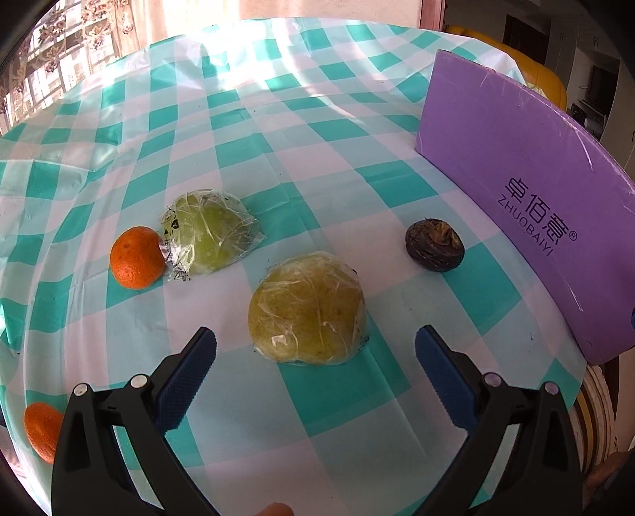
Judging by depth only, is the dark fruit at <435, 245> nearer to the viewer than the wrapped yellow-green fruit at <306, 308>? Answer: nope
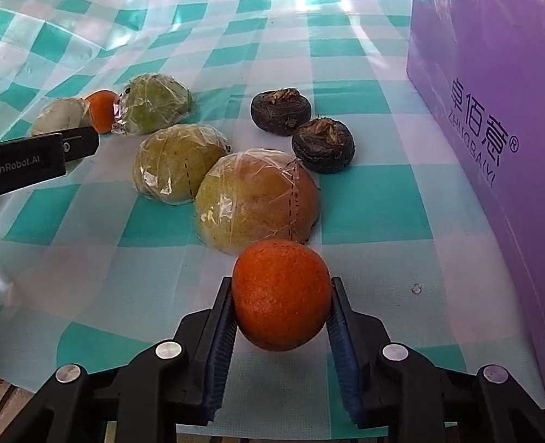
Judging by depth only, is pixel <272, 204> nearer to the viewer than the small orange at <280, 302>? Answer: nope
